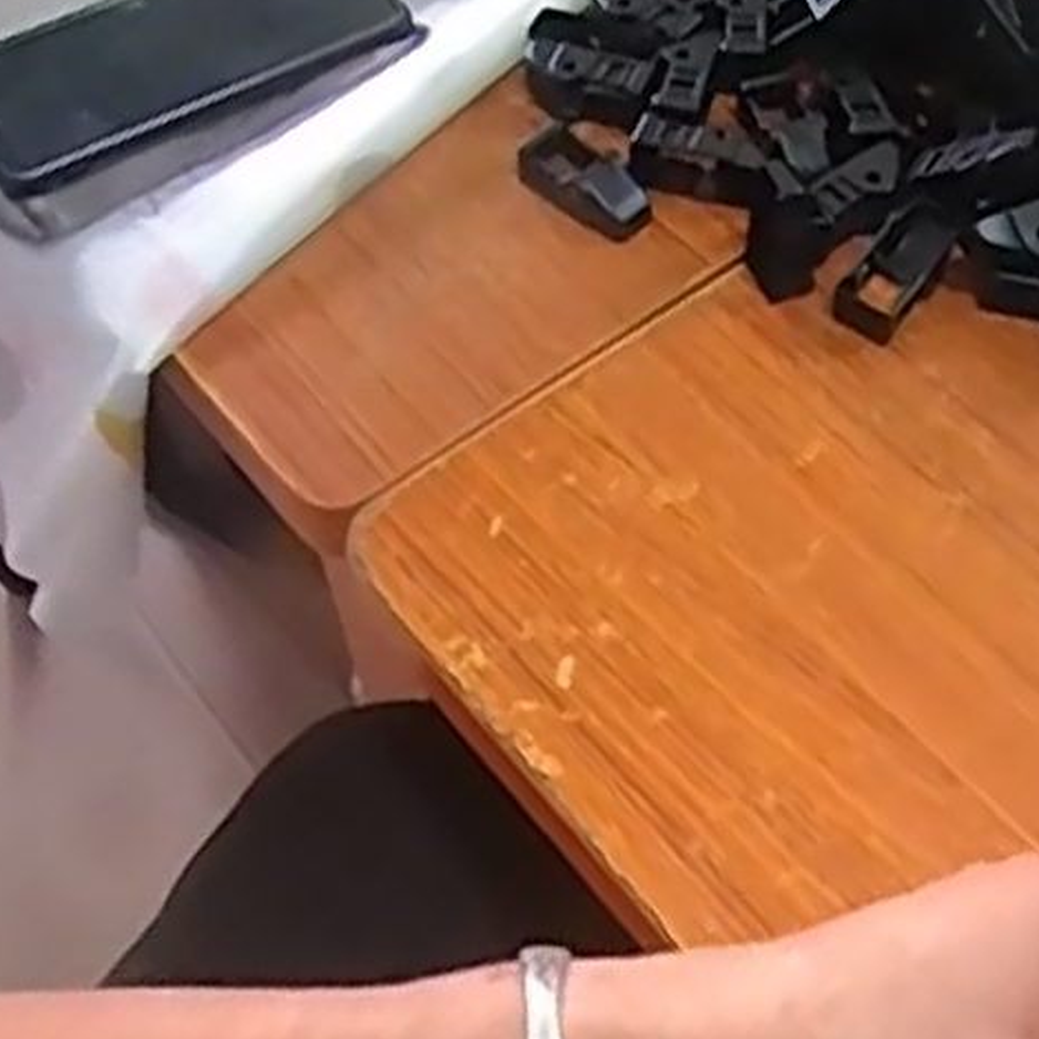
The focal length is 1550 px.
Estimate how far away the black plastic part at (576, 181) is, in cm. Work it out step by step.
Edges: (526, 141), (647, 222)
Physical span ≈ 5.1 cm
Span in pixels = √((647 - 526)² + (222 - 141)²) = 146 px
Depth = focal length × physical span / span in pixels = 1550 × 5.1 / 146 = 54.1 cm
